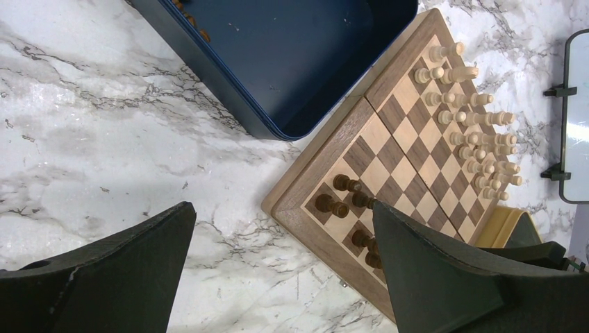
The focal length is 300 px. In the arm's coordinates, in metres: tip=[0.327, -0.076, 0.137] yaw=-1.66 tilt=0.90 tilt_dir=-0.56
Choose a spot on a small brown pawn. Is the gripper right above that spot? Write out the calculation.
Small brown pawn: at (362, 200)
Going straight down, the gripper lands at: (216, 180)
Gap right in the image ≈ 0.135 m
Gap up in the image ≈ -0.025 m
Image right, in the arm's axes = (cos(yaw), sin(yaw)) = (cos(-1.66), sin(-1.66)) = (-0.089, -0.996)
Image up, in the arm's axes = (-sin(yaw), cos(yaw)) = (0.996, -0.089)
Move = gap right × image right + gap up × image up = 0.135 × (-0.089, -0.996) + (-0.025) × (0.996, -0.089) = (-0.037, -0.132) m
Target = tip + move = (0.327, -0.076) + (-0.037, -0.132) = (0.290, -0.208) m
Distance to move = √((-0.037)² + (-0.132)²) = 0.137 m
Lined up (within 0.02 m)? 0.137 ≥ 0.02, so no
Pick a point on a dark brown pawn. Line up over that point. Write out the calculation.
Dark brown pawn: at (326, 204)
Going straight down, the gripper lands at: (216, 180)
Gap right in the image ≈ 0.090 m
Gap up in the image ≈ -0.024 m
Image right, in the arm's axes = (cos(yaw), sin(yaw)) = (cos(-1.66), sin(-1.66)) = (-0.089, -0.996)
Image up, in the arm's axes = (-sin(yaw), cos(yaw)) = (0.996, -0.089)
Move = gap right × image right + gap up × image up = 0.090 × (-0.089, -0.996) + (-0.024) × (0.996, -0.089) = (-0.032, -0.088) m
Target = tip + move = (0.327, -0.076) + (-0.032, -0.088) = (0.295, -0.164) m
Distance to move = √((-0.032)² + (-0.088)²) = 0.094 m
Lined up before the move (within 0.02 m)? 0.094 ≥ 0.02, so no
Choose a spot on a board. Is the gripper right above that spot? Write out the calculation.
Board: at (377, 143)
Going straight down, the gripper lands at: (216, 180)
Gap right in the image ≈ 0.157 m
Gap up in the image ≈ 0.030 m
Image right, in the arm's axes = (cos(yaw), sin(yaw)) = (cos(-1.66), sin(-1.66)) = (-0.089, -0.996)
Image up, in the arm's axes = (-sin(yaw), cos(yaw)) = (0.996, -0.089)
Move = gap right × image right + gap up × image up = 0.157 × (-0.089, -0.996) + 0.030 × (0.996, -0.089) = (0.016, -0.159) m
Target = tip + move = (0.327, -0.076) + (0.016, -0.159) = (0.343, -0.235) m
Distance to move = √(0.016² + (-0.159)²) = 0.160 m
Lined up (within 0.02 m)? 0.160 ≥ 0.02, so no
